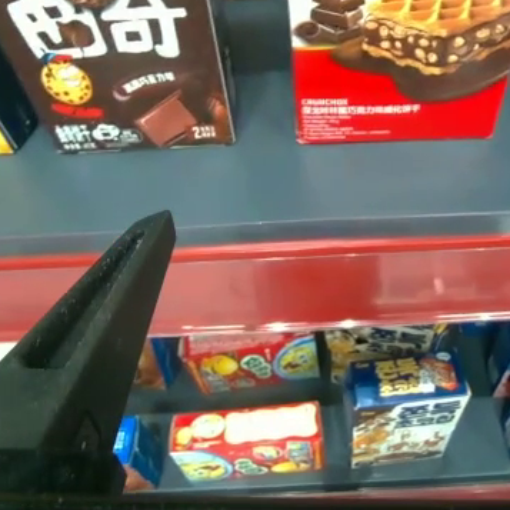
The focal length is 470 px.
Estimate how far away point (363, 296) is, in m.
0.211
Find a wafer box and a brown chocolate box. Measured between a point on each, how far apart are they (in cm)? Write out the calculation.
Wafer box: pixel (402, 60), depth ≈ 20.5 cm
Brown chocolate box: pixel (113, 67), depth ≈ 21.0 cm
Gap across the image ≈ 12.9 cm
Depth gap = 21.0 − 20.5 = 0.5 cm
Total distance = √(gap across the image² + depth gap²) = √(12.9² + 0.5²) = 12.9 cm
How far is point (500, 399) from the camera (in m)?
0.566
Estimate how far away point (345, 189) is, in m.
0.221
